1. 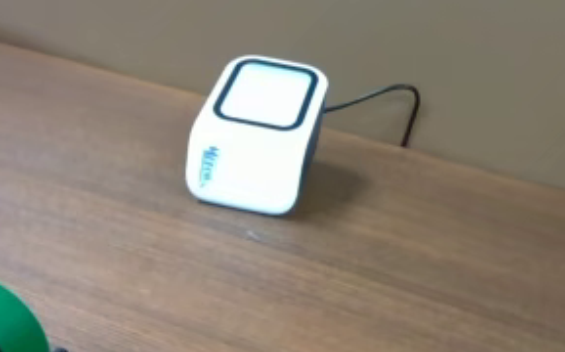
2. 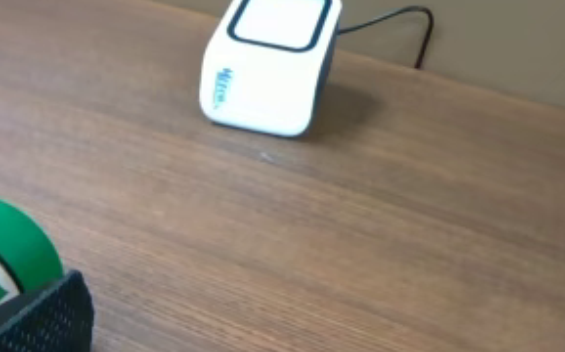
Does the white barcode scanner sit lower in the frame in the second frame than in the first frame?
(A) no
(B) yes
(A) no
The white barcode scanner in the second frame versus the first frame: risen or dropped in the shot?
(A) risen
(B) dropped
(A) risen
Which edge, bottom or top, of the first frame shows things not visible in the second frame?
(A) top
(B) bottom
(A) top
